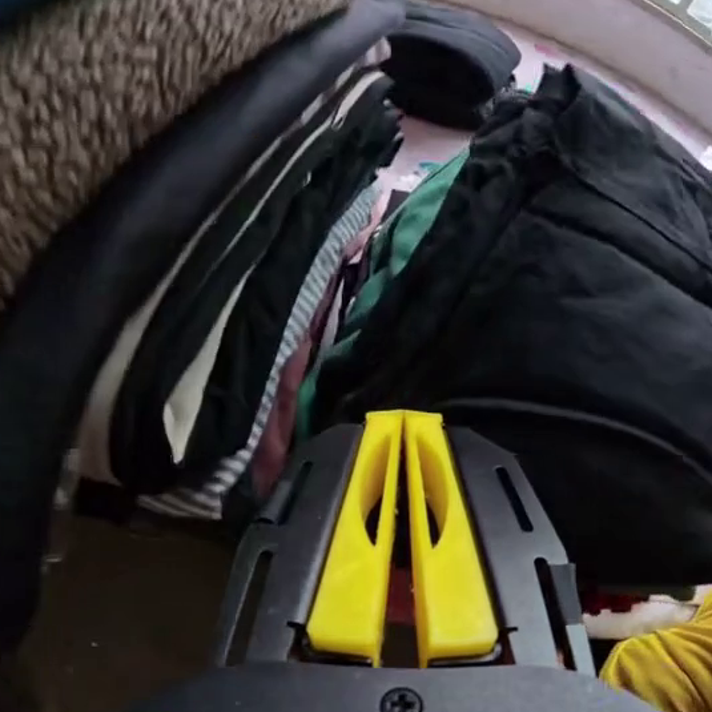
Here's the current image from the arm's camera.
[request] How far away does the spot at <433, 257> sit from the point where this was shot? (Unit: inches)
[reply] 9.5 inches.
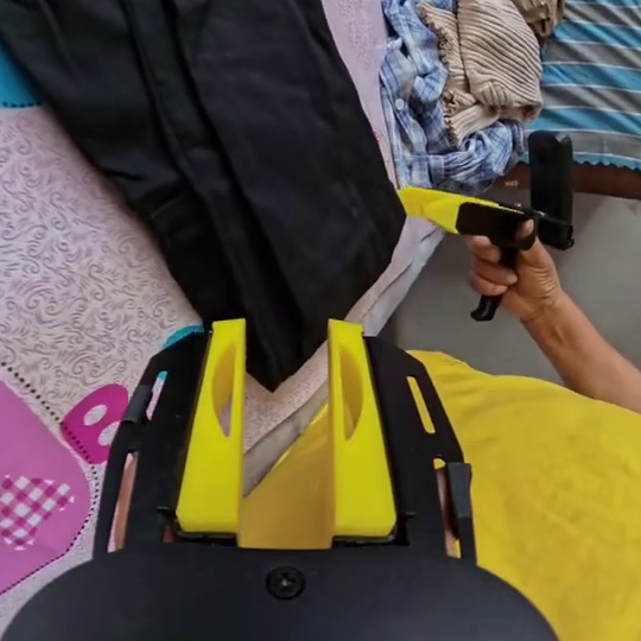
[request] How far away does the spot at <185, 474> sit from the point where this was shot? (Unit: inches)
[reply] 2.6 inches.
